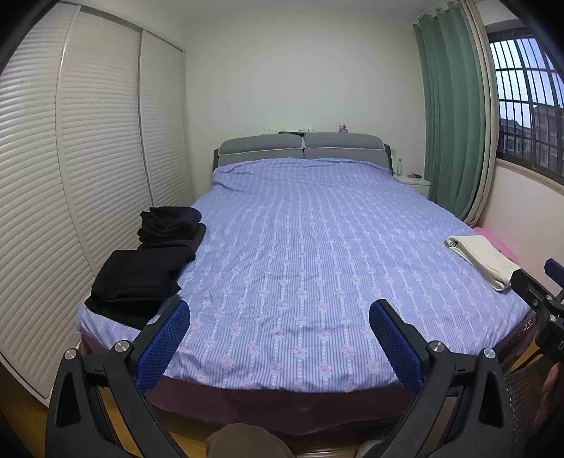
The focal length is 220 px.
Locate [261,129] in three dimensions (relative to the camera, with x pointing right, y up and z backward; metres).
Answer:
(-0.214, 1.238, -2.237)

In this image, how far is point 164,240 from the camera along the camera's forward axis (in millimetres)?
732

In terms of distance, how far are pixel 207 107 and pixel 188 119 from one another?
0.279 meters

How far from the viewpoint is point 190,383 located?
37.5 centimetres

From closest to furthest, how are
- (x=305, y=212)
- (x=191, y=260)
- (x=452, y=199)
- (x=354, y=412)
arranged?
(x=354, y=412)
(x=191, y=260)
(x=305, y=212)
(x=452, y=199)

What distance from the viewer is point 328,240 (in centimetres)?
78.2

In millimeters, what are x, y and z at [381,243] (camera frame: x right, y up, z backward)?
(376, -16, -743)

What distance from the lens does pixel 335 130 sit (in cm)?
219.5

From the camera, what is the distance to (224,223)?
0.967 metres

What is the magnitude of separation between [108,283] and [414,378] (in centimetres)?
72.1

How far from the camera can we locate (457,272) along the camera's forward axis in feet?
1.819

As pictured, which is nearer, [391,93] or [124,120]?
[124,120]

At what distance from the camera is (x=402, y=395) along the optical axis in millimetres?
346

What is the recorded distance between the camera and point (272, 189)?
1.419 meters

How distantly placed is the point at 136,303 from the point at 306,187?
3.980 feet

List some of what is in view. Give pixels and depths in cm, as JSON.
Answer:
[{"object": "dark pants", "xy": [138, 282], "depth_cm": 50.6}]

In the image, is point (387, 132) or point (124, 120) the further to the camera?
point (387, 132)

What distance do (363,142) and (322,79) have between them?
2.893 feet
